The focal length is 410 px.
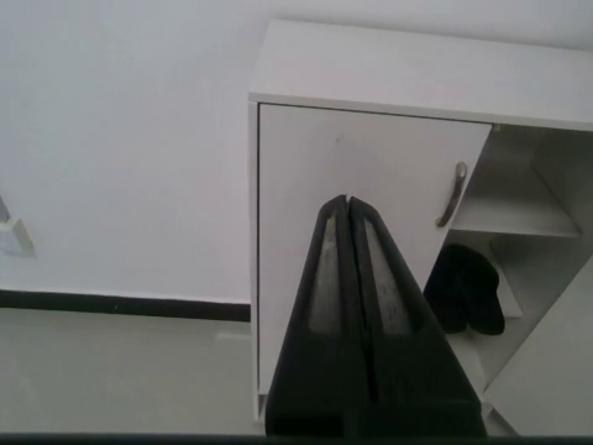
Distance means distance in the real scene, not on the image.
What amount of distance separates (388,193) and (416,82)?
0.400 ft

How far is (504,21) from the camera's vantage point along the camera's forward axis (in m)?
0.580

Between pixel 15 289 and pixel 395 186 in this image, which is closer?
pixel 395 186

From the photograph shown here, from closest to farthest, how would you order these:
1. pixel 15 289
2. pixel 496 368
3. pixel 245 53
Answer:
pixel 245 53 < pixel 496 368 < pixel 15 289

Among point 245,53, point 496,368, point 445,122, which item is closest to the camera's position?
point 445,122

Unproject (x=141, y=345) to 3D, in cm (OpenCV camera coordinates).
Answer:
(-37.2, 29.6, 98.2)

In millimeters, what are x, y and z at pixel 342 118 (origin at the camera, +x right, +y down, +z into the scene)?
(45, -100, 389)

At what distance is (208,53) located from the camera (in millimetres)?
623

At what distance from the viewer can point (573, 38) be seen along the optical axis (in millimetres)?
591

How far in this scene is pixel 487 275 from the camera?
0.739 m

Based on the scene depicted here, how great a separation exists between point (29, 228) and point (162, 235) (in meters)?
0.278

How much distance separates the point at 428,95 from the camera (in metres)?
0.399

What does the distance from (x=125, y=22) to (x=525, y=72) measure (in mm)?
553

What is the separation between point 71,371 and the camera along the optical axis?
93.0 cm

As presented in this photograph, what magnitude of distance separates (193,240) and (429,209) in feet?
1.825

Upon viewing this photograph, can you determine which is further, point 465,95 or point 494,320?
point 494,320

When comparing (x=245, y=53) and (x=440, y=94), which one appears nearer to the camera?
(x=440, y=94)

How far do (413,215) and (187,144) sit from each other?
43.6 cm

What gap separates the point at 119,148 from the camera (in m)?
0.735

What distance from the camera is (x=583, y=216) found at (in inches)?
22.71

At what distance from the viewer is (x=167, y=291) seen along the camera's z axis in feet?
3.227

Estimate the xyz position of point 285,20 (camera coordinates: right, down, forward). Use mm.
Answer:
(-15, -288, 579)

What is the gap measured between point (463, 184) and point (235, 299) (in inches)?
27.21
